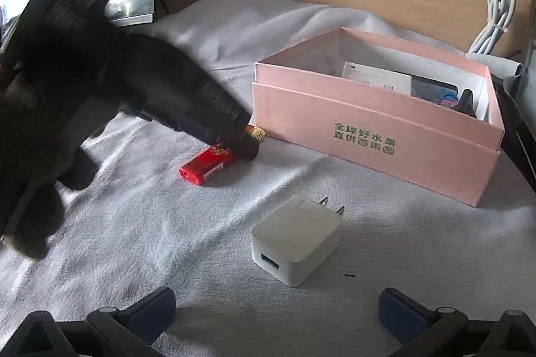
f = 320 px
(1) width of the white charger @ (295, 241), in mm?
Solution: approximately 49mm
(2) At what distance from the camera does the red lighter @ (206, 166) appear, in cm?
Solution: approximately 22.6cm
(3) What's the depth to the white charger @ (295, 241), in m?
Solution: approximately 0.159m
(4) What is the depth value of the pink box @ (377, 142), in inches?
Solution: approximately 8.7in
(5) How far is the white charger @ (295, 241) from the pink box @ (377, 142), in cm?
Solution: approximately 11.3cm
